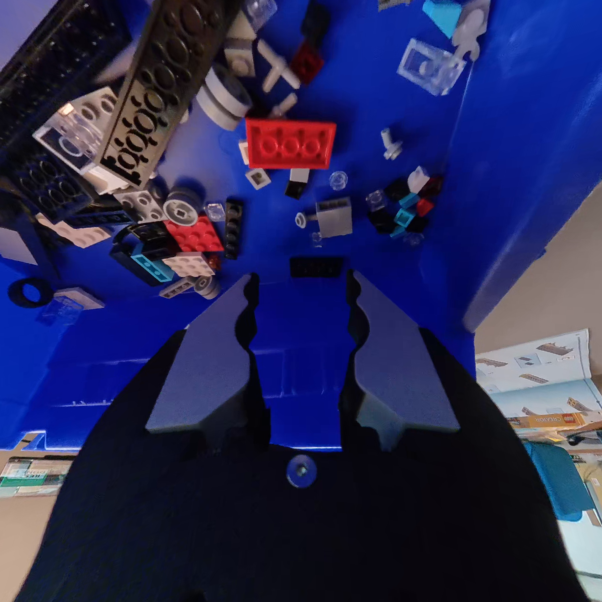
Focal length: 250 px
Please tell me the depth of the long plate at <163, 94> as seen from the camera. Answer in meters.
It's 0.079 meters away.
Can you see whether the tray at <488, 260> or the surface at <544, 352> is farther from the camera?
the surface at <544, 352>
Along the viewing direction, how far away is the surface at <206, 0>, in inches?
2.5 inches from the camera.
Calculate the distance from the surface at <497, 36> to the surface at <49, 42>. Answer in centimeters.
About 12.6 centimeters, straight-line.
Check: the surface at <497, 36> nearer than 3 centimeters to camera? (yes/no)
No.
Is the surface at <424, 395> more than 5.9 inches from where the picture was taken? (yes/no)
No.
